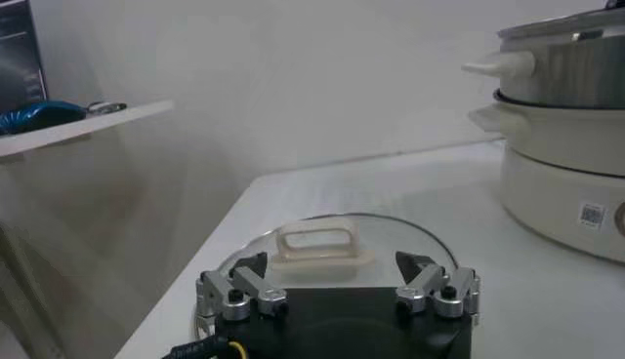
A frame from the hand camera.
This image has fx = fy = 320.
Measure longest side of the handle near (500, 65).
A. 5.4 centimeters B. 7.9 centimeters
B
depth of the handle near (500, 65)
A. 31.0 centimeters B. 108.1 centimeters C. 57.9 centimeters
A
